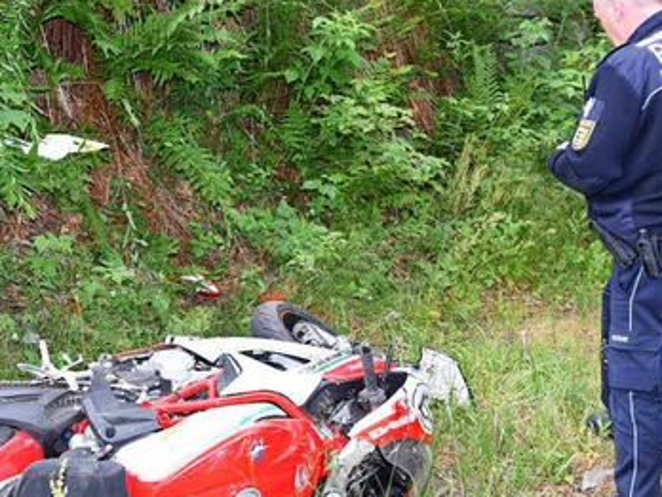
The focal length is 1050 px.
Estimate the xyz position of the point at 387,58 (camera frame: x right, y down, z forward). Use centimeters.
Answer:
(41, -140, 784)

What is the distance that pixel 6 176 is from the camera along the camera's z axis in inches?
229

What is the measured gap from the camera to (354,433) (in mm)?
4407

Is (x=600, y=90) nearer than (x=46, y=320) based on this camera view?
Yes

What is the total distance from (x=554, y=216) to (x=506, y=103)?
1043mm

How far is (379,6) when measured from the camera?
8.23 meters

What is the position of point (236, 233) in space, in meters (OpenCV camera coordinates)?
(-0.63, -0.10, 6.97)

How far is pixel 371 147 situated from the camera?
7.57 meters

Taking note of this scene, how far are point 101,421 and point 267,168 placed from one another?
3.55 meters

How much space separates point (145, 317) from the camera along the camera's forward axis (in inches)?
237

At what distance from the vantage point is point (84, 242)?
6.33 m

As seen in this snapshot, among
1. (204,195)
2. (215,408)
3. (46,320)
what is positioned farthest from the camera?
(204,195)

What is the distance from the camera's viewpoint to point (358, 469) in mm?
4451

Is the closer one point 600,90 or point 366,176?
point 600,90

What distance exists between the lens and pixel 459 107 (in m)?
8.36

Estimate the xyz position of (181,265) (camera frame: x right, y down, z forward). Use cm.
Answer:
(-96, 11, 669)

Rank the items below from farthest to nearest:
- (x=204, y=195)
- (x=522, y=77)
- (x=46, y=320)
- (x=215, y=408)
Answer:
(x=522, y=77) → (x=204, y=195) → (x=46, y=320) → (x=215, y=408)

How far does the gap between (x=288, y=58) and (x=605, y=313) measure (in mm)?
3611

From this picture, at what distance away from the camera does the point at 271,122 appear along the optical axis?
7638 millimetres

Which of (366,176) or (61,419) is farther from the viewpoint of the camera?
(366,176)

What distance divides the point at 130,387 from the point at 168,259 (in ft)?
6.63

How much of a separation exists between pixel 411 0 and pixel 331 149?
165 centimetres

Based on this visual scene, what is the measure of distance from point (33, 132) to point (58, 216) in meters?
0.72
